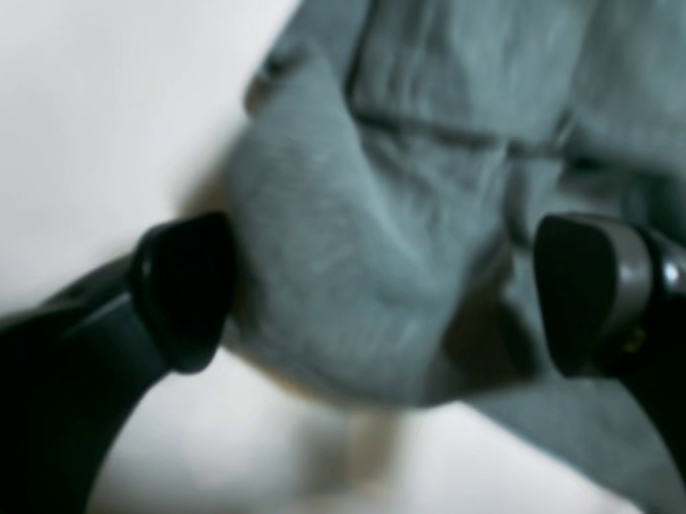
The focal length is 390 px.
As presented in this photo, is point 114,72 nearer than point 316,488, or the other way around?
point 114,72

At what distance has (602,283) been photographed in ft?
0.203

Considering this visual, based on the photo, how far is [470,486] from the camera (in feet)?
0.499

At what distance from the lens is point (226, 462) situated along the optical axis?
136mm

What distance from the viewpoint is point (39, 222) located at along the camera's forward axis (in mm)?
106

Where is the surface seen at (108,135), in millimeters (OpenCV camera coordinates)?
(-57, -30, 103)

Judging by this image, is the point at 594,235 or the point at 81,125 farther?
the point at 81,125

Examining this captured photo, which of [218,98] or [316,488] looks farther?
[316,488]

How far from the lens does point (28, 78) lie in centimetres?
9.8

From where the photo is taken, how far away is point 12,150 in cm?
10.2

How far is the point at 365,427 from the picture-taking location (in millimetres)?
138

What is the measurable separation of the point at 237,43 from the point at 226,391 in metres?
0.100

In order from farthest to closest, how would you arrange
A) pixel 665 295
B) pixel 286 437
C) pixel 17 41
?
pixel 286 437 → pixel 17 41 → pixel 665 295

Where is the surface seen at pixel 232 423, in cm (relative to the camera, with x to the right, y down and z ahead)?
(-3.6, 5.5, 13.2)

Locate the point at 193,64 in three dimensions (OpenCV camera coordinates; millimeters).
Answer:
(-37, -48, 102)

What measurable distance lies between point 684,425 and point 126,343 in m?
0.092

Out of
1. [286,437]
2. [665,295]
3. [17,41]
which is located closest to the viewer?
[665,295]

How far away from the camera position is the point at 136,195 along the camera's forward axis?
0.108 m

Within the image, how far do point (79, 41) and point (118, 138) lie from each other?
2.2 centimetres

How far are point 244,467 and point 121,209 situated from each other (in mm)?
93

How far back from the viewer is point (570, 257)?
0.071 metres

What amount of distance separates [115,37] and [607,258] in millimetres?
117
